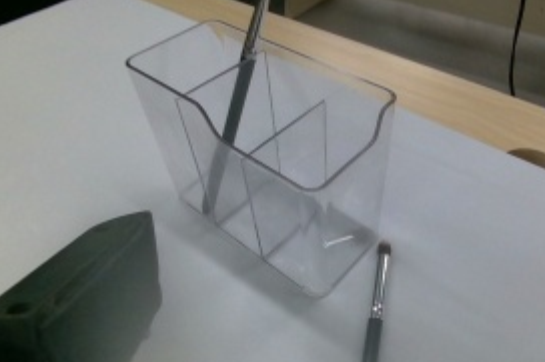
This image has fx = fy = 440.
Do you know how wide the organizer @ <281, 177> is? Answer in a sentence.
Measured across, the organizer @ <281, 177> comes to 15 cm.
